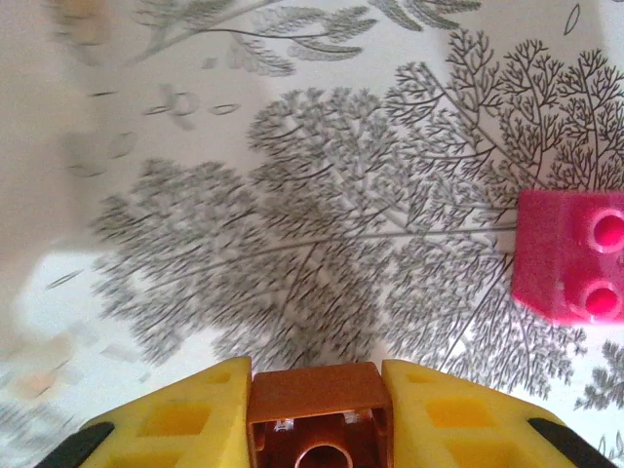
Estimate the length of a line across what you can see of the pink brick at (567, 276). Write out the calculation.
Actual span ≈ 3.2 cm
Endpoints: (567, 191), (567, 325)
Span in the image = 325 - 191 = 134 px
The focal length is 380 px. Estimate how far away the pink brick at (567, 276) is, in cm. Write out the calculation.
Distance from the camera = focal length * actual span / span in the image = 380 * 3.2 / 134 = 9.1 cm
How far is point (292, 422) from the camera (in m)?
0.076
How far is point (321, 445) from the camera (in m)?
0.070
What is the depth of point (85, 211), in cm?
10.5
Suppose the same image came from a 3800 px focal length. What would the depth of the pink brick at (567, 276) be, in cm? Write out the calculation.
Distance from the camera = focal length * actual span / span in the image = 3800 * 3.2 / 134 = 90.7 cm
